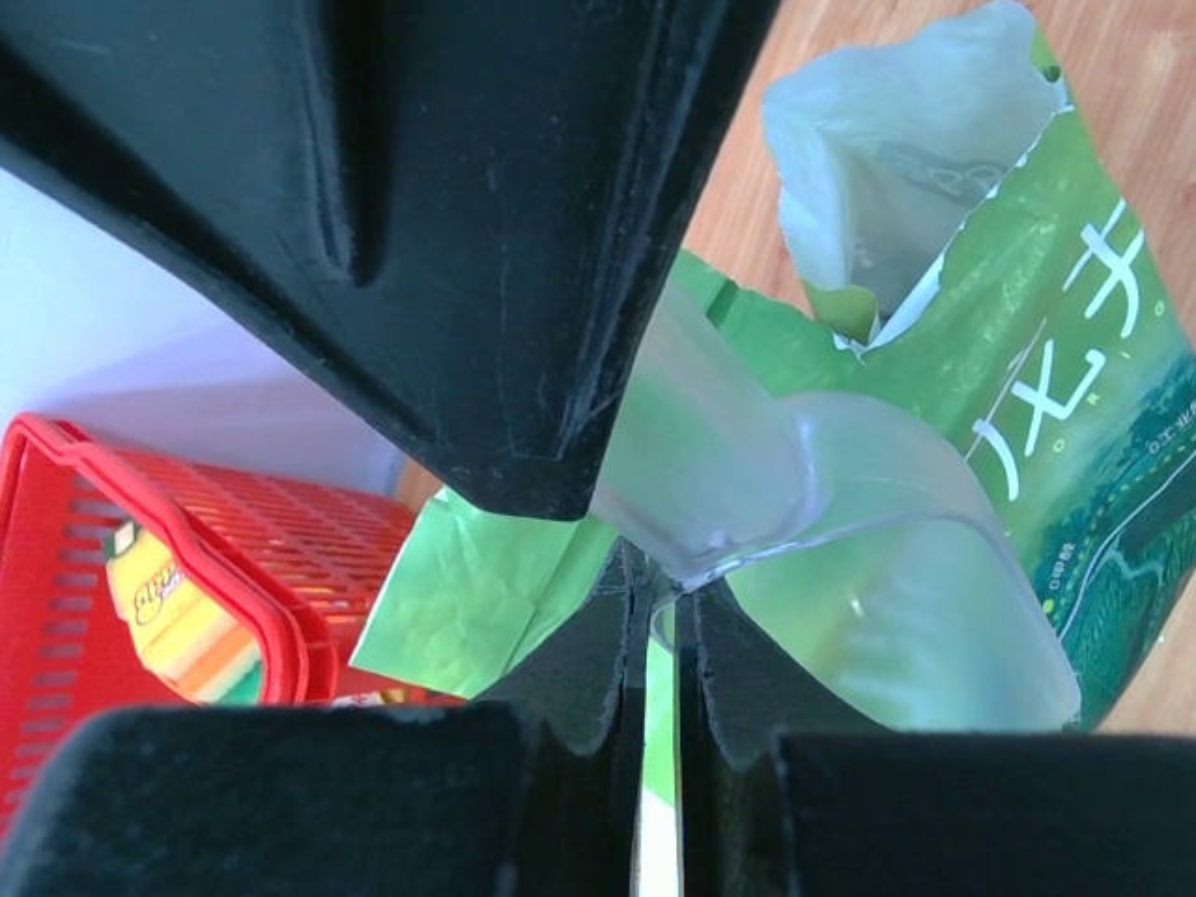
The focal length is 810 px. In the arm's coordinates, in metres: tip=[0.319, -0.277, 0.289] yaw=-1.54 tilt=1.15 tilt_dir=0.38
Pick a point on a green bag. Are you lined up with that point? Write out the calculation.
Green bag: at (974, 262)
Going straight down, the gripper lands at: (1031, 562)
Error right in the image ~ 0.044 m, ignoring height (the point only appears left of the landing spot because of the viewpoint)
Error up in the image ~ 0.062 m
Image right, in the arm's axes = (cos(yaw), sin(yaw)) = (cos(-1.54), sin(-1.54)) = (0.031, -1.000)
Image up, in the arm's axes = (-sin(yaw), cos(yaw)) = (1.000, 0.031)
Move = error right * image right + error up * image up = 0.044 * (0.031, -1.000) + 0.062 * (1.000, 0.031) = (0.063, -0.042) m
New position = tip + move = (0.319, -0.277) + (0.063, -0.042) = (0.382, -0.319) m
Distance to move = sqrt(0.063**2 + (-0.042)**2) = 0.076 m
Lined up (within 0.02 m)? 0.076 >= 0.02, so no
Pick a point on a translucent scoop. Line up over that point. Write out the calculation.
Translucent scoop: at (804, 494)
Going straight down, the gripper lands at: (1031, 562)
Error right in the image ~ 0.030 m, ignoring height (the point only appears left of the landing spot because of the viewpoint)
Error up in the image ~ 0.009 m
Image right, in the arm's axes = (cos(yaw), sin(yaw)) = (cos(-1.54), sin(-1.54)) = (0.031, -1.000)
Image up, in the arm's axes = (-sin(yaw), cos(yaw)) = (1.000, 0.031)
Move = error right * image right + error up * image up = 0.030 * (0.031, -1.000) + 0.009 * (1.000, 0.031) = (0.010, -0.030) m
New position = tip + move = (0.319, -0.277) + (0.010, -0.030) = (0.329, -0.307) m
Distance to move = sqrt(0.010**2 + (-0.030)**2) = 0.032 m
Lined up to begin with (within 0.02 m)? 0.032 >= 0.02, so no
